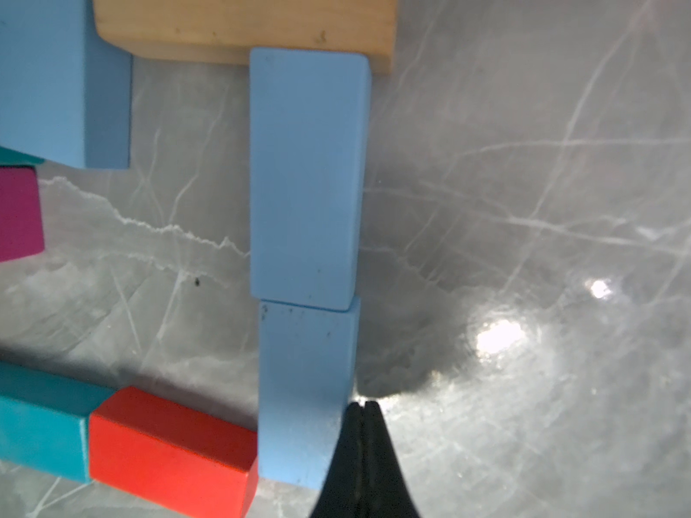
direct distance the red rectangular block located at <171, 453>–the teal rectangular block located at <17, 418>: 60 mm
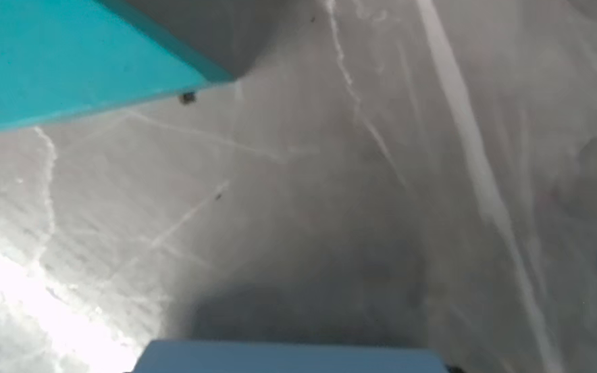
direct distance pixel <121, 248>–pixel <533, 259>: 94 mm
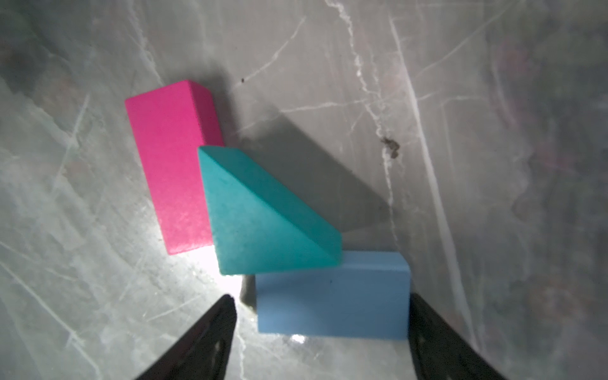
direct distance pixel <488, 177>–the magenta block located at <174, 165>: 124 mm
